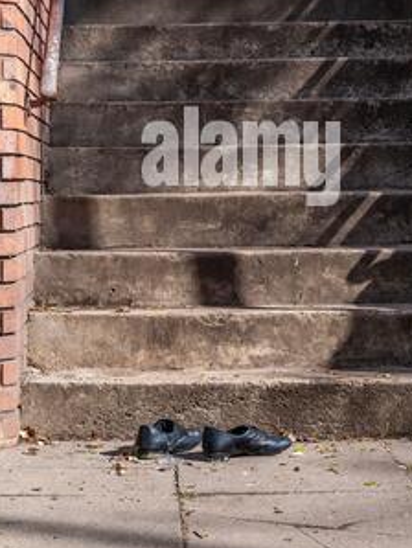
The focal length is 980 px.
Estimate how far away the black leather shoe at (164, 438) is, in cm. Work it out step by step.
Edges: (135, 438), (201, 435)
True size across the line of sight ≈ 22.0 cm
Apparent size = √((201 − 135)² + (438 − 435)²) = 66 px
Depth = focal length × true size / apparent size = 980 × 22.0 / 66 = 326.7 cm
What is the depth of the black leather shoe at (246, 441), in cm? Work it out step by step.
Edges: (201, 442), (290, 440)
True size across the line of sight ≈ 30.0 cm
Apparent size = √((290 − 201)² + (442 − 440)²) = 89 px
Depth = focal length × true size / apparent size = 980 × 30.0 / 89 = 330.3 cm
